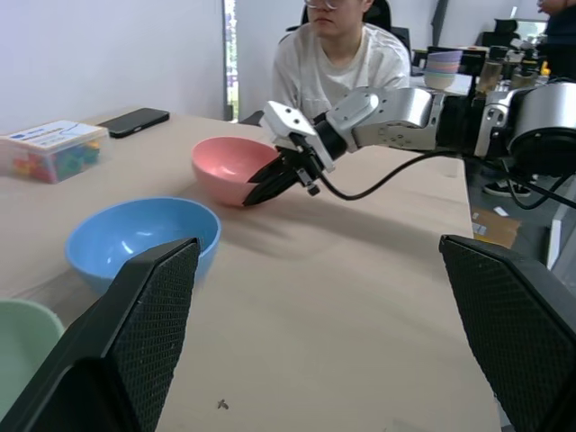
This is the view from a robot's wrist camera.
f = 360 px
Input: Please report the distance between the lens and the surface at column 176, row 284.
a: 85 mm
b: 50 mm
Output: a
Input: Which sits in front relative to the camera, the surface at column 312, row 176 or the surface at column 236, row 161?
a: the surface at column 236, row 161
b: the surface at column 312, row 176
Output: b
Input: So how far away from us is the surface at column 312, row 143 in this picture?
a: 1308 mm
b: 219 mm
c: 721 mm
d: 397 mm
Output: d
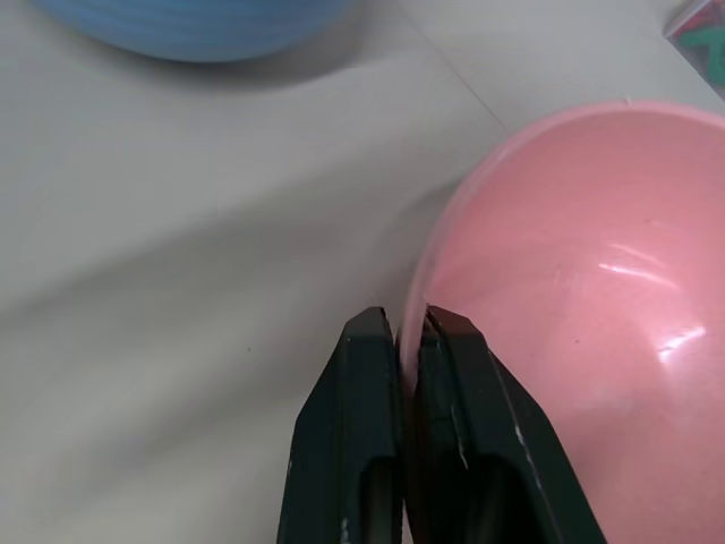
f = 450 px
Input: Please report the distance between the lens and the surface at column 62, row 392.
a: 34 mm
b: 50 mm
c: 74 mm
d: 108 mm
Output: d
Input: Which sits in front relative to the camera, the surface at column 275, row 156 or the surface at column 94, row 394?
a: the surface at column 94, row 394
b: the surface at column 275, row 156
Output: a
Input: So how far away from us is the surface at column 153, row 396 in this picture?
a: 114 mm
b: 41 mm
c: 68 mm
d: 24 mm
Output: a
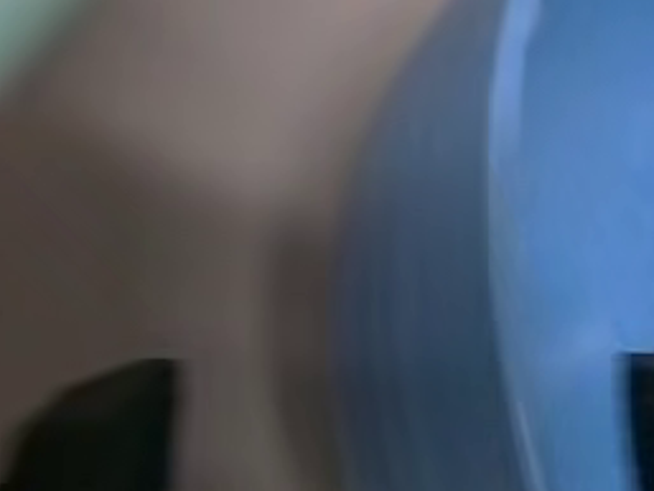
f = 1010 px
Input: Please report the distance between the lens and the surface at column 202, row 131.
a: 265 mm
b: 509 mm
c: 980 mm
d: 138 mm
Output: d
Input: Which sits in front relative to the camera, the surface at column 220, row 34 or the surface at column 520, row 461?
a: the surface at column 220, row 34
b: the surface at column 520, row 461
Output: b
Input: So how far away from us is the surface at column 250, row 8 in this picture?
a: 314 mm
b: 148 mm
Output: b
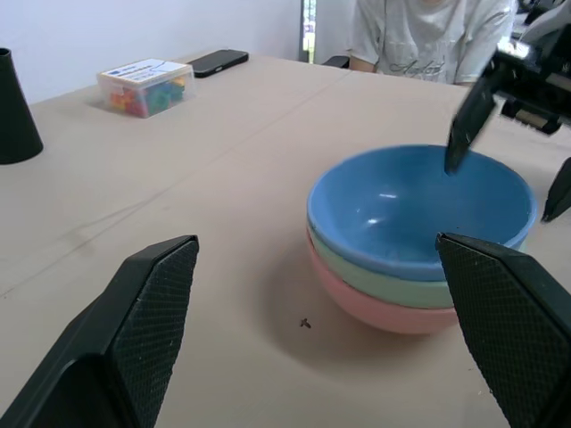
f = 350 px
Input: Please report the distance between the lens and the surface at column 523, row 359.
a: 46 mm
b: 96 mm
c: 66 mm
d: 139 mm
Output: c
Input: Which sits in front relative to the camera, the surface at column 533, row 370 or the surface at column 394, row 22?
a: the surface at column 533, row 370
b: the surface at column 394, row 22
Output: a
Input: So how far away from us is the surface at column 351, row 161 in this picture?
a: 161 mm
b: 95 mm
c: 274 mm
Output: c
